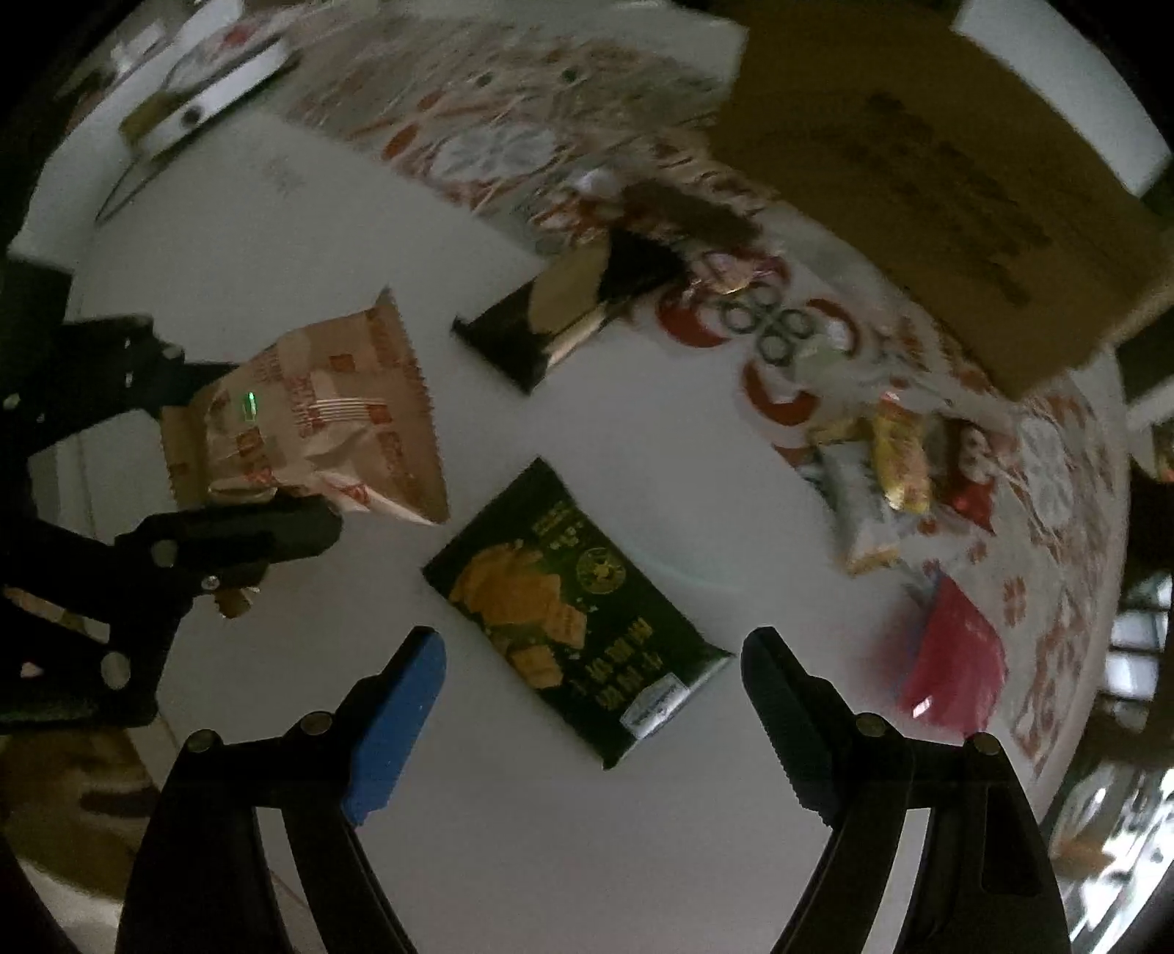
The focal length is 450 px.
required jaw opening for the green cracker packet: 4.5 centimeters.
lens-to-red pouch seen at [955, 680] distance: 11.4 centimeters.
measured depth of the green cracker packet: 12.5 centimeters.
